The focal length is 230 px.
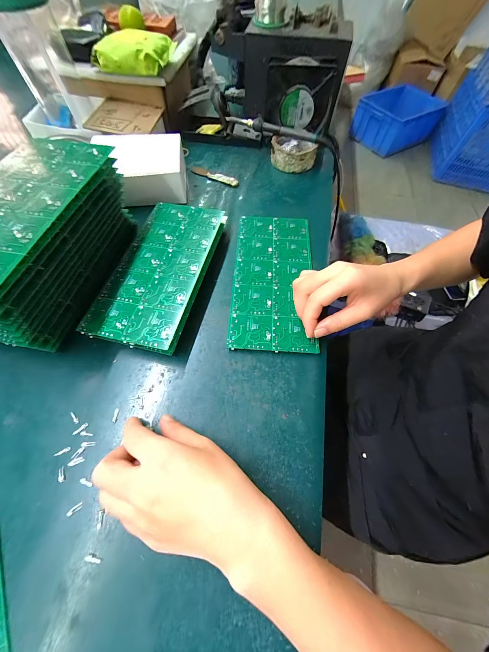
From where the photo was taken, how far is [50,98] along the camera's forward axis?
18.37 inches

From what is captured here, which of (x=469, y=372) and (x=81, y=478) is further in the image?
(x=469, y=372)

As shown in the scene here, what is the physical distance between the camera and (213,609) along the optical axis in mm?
180

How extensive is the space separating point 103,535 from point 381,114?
9.647ft

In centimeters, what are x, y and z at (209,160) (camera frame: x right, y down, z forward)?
(-7.0, -33.2, 46.8)

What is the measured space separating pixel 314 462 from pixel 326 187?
0.473 metres

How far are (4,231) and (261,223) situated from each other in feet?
0.973

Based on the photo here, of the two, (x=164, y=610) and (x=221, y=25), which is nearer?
(x=164, y=610)

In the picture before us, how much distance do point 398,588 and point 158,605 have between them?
3.405 feet

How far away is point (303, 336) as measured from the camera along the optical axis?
0.905ft

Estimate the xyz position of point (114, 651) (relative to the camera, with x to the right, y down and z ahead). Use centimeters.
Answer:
(-9.3, 23.4, 17.1)

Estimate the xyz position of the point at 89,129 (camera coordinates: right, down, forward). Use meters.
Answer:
(-0.279, -0.353, 0.418)

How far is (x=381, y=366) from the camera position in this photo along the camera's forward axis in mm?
370

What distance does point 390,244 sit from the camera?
2.883ft

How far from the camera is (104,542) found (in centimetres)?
19.6

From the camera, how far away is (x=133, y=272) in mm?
291

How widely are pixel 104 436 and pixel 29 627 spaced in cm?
12.7

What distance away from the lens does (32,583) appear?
0.602 feet

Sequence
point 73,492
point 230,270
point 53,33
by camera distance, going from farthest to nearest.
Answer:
point 53,33 > point 230,270 > point 73,492

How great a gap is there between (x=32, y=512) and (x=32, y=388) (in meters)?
0.116

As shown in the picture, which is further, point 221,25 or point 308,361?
point 221,25

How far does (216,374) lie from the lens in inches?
10.35

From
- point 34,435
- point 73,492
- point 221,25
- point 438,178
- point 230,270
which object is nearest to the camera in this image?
point 73,492
